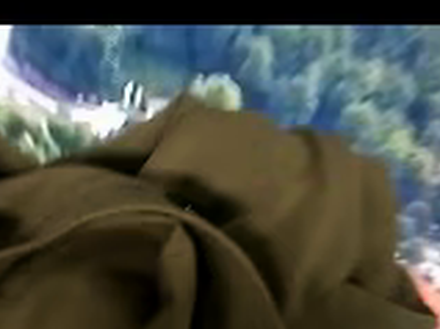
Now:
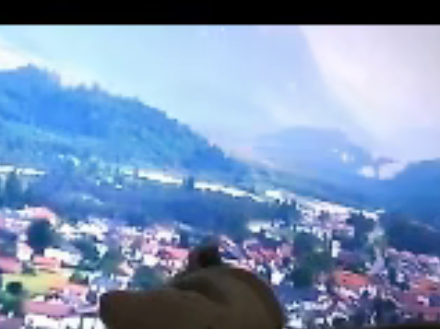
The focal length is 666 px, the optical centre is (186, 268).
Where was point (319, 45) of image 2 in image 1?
out of view
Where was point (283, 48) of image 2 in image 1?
out of view
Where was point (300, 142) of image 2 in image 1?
out of view
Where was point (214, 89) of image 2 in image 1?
out of view
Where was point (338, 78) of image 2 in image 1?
out of view
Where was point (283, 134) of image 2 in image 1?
out of view
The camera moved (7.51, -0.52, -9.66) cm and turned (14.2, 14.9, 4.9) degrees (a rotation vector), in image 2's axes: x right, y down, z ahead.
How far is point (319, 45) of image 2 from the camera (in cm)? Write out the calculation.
In image 1: out of view, so can't triangulate
Depth ≈ 46.1 cm
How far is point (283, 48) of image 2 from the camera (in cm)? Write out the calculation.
In image 1: out of view, so can't triangulate
Depth ≈ 45.7 cm
